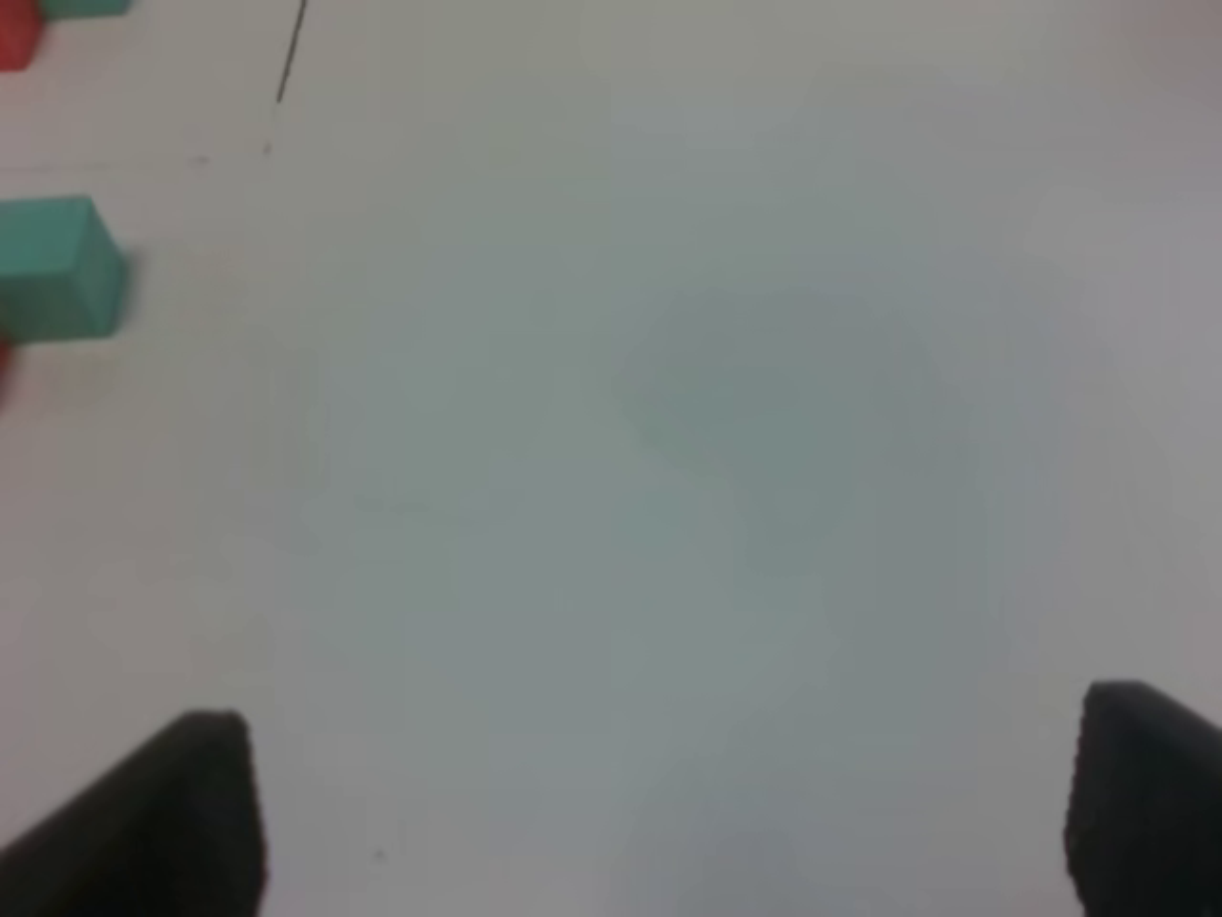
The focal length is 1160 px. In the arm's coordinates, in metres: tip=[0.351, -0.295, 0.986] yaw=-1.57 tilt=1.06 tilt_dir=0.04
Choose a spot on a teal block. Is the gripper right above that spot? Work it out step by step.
Teal block: at (62, 268)
Spot straight below the gripper: below the image
Gap right in the image ~ -0.214 m
Gap up in the image ~ 0.281 m
Image right, in the arm's axes = (cos(yaw), sin(yaw)) = (cos(-1.57), sin(-1.57)) = (0.001, -1.000)
Image up, in the arm's axes = (-sin(yaw), cos(yaw)) = (1.000, 0.001)
Move = gap right * image right + gap up * image up = -0.214 * (0.001, -1.000) + 0.281 * (1.000, 0.001) = (0.281, 0.214) m
Target = tip + move = (0.351, -0.295) + (0.281, 0.214) = (0.632, -0.081) m
Length of the move = sqrt(0.281**2 + 0.214**2) = 0.353 m
Lined up (within 0.02 m)? 0.353 >= 0.02, so no
